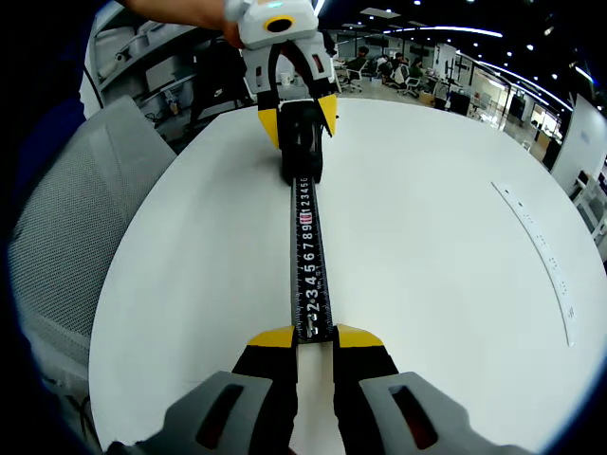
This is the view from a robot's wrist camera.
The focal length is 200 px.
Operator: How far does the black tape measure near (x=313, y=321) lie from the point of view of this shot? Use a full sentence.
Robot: The black tape measure near (x=313, y=321) lies at roughly 11.4 centimetres from the camera.
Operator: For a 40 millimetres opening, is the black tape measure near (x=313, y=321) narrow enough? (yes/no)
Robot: yes
